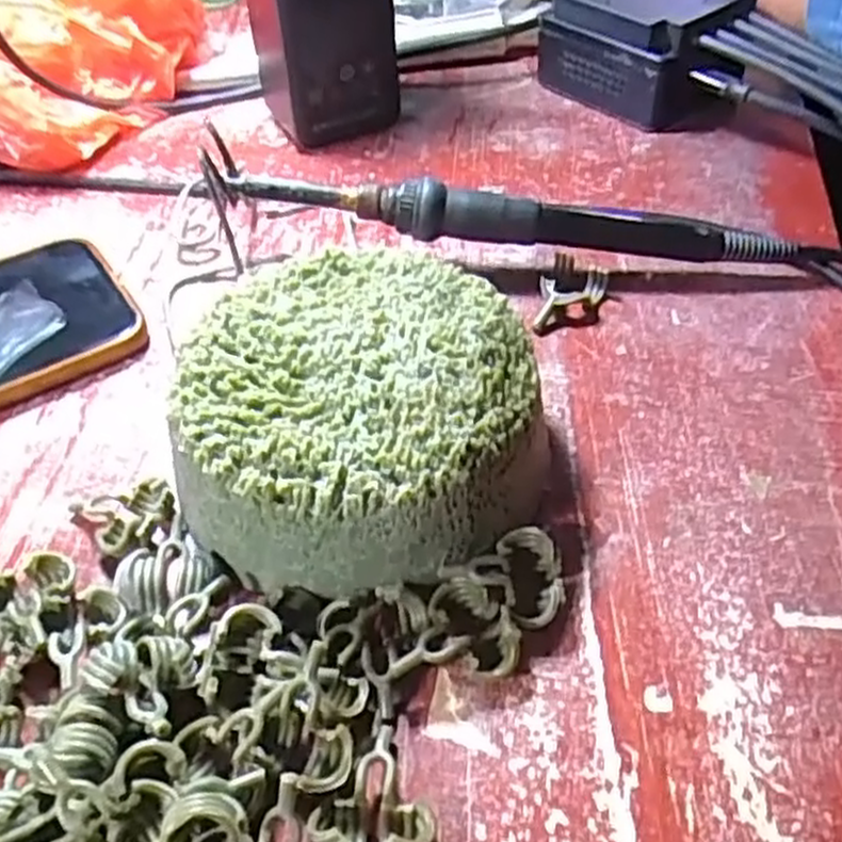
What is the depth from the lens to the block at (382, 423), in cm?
24.2
